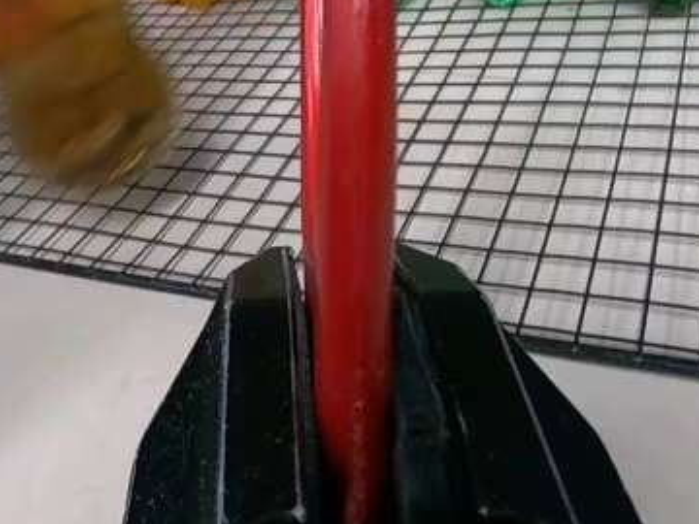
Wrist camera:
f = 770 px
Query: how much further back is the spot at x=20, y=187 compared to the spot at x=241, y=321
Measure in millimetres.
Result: about 196 mm
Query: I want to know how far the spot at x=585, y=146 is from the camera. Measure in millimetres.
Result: about 231 mm
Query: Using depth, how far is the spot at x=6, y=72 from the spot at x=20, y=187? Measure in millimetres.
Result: about 83 mm
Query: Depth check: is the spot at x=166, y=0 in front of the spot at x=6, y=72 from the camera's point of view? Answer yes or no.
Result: no
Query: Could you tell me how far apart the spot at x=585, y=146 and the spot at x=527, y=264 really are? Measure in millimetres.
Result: about 53 mm
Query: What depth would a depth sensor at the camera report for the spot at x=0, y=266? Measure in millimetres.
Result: about 236 mm
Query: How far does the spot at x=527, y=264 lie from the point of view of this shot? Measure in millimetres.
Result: about 199 mm
